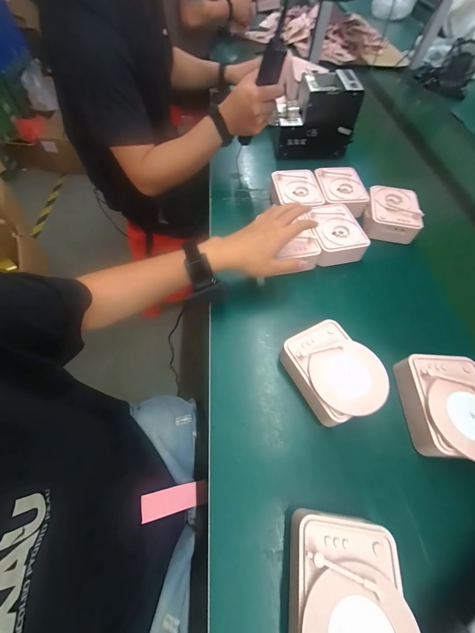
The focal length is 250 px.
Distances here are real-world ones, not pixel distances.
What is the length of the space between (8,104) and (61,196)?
0.505m

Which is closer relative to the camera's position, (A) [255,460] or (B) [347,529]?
(B) [347,529]

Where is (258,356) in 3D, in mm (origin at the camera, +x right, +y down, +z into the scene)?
(34, 63, 396)

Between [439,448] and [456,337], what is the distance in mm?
284

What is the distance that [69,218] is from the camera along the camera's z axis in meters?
1.495

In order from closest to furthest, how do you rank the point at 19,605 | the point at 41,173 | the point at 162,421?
1. the point at 19,605
2. the point at 162,421
3. the point at 41,173

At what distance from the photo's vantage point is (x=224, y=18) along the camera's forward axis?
1.000 metres

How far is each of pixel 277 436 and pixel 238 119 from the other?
1.958ft

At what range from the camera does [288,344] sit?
1.193 feet

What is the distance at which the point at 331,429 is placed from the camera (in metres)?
0.369

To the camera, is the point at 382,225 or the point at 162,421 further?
the point at 382,225

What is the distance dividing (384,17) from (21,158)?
2152 mm

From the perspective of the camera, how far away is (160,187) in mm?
594

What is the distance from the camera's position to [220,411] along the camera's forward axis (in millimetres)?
361

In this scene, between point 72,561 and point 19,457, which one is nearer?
point 19,457

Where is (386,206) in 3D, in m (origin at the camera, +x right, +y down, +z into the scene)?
(0.307, -0.227, 0.514)

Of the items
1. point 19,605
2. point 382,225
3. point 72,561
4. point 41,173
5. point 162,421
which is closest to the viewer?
point 19,605

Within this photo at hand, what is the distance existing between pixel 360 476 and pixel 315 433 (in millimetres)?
86

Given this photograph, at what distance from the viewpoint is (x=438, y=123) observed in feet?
2.881

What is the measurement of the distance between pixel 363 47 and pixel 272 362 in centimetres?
143.3

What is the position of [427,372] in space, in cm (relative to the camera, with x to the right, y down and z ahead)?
(25.1, 7.4, 33.1)

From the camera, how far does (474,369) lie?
0.341m

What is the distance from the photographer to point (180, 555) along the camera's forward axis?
1.155 ft
